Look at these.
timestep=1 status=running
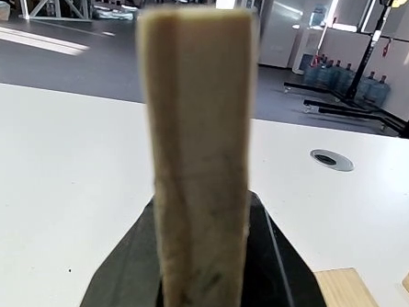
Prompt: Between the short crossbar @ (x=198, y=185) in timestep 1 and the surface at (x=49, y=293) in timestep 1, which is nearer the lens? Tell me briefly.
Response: The closer one is the short crossbar @ (x=198, y=185) in timestep 1.

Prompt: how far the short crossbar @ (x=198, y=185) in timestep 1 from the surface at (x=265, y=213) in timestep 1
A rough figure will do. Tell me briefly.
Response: 0.03 meters

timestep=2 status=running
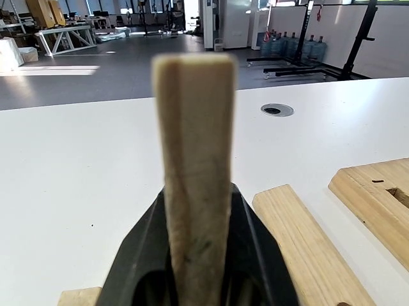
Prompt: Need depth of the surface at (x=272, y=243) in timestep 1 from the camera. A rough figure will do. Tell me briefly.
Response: Looks like 0.06 meters.

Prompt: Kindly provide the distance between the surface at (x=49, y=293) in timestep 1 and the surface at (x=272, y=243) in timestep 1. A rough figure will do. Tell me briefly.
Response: Around 0.15 meters.

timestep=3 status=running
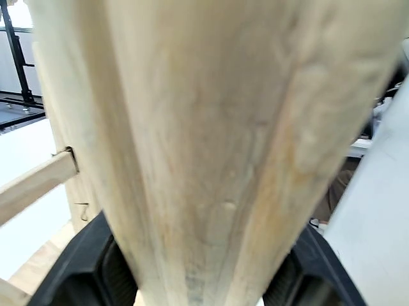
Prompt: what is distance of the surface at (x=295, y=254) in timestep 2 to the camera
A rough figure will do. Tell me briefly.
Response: Its depth is about 0.11 meters.

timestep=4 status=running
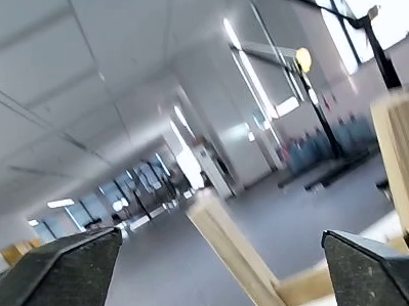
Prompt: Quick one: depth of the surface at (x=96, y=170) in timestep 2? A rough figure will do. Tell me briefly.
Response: Approximately 0.20 meters.

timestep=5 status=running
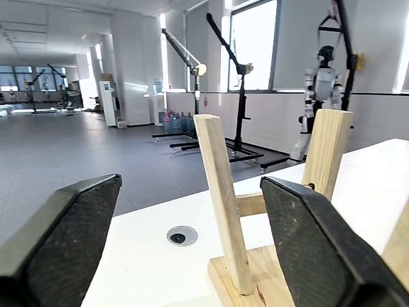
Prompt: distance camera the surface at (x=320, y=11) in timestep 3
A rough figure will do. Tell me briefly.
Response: About 0.08 meters.

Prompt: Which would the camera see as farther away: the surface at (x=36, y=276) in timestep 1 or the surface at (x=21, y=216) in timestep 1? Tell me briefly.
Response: Looks like the surface at (x=21, y=216) in timestep 1.

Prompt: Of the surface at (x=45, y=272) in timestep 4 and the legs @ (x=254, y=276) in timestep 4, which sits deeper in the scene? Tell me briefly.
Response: That's the legs @ (x=254, y=276) in timestep 4.

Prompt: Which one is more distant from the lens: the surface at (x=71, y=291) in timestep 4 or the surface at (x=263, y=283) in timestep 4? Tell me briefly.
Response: That would be the surface at (x=263, y=283) in timestep 4.

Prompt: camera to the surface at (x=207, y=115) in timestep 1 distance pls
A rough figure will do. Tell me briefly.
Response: It's 0.05 meters away.

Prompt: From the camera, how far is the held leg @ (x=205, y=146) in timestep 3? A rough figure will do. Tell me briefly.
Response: Around 0.07 meters.

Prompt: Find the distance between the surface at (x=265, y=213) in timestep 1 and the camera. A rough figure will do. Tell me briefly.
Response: Around 0.07 meters.

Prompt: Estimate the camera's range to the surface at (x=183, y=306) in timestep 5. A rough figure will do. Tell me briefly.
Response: That's 0.26 meters.

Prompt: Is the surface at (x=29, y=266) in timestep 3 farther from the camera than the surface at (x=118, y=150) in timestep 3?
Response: Yep

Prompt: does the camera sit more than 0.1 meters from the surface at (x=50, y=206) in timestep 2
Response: Yep

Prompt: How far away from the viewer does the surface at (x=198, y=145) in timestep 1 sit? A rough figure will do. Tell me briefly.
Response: The depth is 0.05 meters.

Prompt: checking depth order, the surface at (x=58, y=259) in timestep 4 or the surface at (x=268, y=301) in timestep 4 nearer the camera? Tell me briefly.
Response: The surface at (x=58, y=259) in timestep 4, it seems.

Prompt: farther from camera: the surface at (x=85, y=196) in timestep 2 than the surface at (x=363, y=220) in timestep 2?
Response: Yep

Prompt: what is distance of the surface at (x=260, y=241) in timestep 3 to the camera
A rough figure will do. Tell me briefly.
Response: 0.07 meters, roughly.

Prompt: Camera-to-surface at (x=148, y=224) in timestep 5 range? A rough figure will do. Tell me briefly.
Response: It's roughly 0.41 meters from the lens.

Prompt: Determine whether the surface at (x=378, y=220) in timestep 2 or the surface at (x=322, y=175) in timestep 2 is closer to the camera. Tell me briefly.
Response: The surface at (x=378, y=220) in timestep 2 is nearer.

